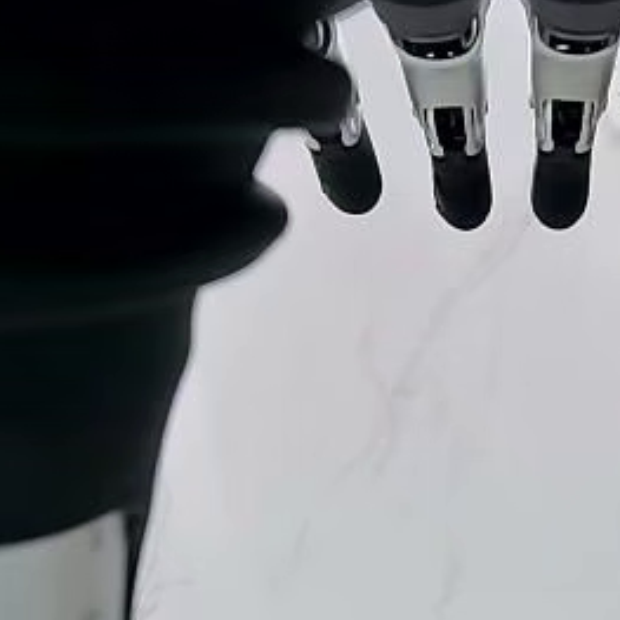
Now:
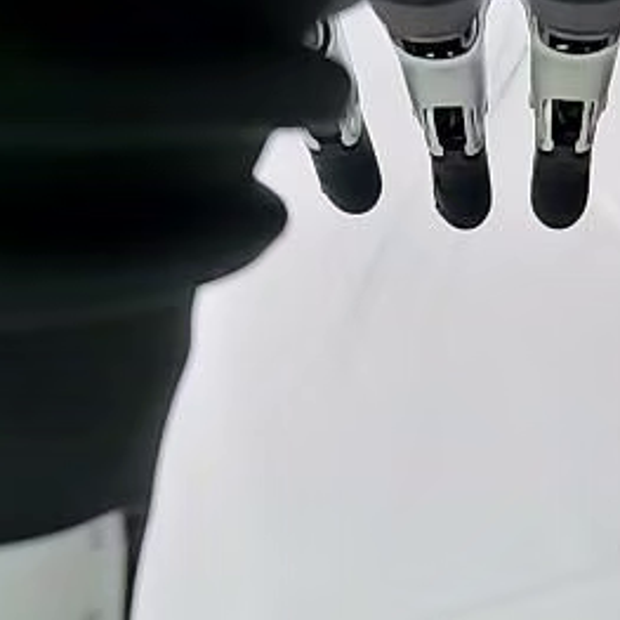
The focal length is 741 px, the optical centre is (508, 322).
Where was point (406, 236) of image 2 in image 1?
[437, 351]
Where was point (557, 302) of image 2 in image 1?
[595, 436]
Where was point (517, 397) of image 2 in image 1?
[558, 525]
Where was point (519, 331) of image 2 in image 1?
[558, 460]
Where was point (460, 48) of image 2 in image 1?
on the gripper
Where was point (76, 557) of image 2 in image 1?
on the gripper
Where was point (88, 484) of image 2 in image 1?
on the gripper
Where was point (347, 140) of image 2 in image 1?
on the gripper
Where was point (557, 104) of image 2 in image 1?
on the gripper
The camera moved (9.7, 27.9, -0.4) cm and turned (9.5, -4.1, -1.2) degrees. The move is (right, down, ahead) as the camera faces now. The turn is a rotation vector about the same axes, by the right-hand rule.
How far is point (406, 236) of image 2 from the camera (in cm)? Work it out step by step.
Match in image 1: (437, 351)
Lens distortion: small
Without the rotation = (437, 351) rotated by (-9.5, 4.1, 1.2) degrees = (488, 475)
Shift in y = 475 - 236 = 239 px
Pixels from centre = 475 - 322 = 153 px
Depth = (focal length · move down - pixels from centre · move ahead) / shift = (741 · 27.9 - 153 · (-0.4)) / 239 = (20673.9 - (-61.2)) / 239 = 20735.1 / 239 = 86.8 cm
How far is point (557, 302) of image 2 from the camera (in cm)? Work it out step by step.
Match in image 1: (595, 436)
Lens distortion: small
Without the rotation = (595, 436) rotated by (-9.5, 4.1, 1.2) degrees = (650, 571)
Shift in y = 571 - 302 = 269 px
Pixels from centre = 571 - 322 = 249 px
Depth = (focal length · move down - pixels from centre · move ahead) / shift = (741 · 27.9 - 249 · (-0.4)) / 269 = (20673.9 - (-99.6)) / 269 = 20773.5 / 269 = 77.2 cm
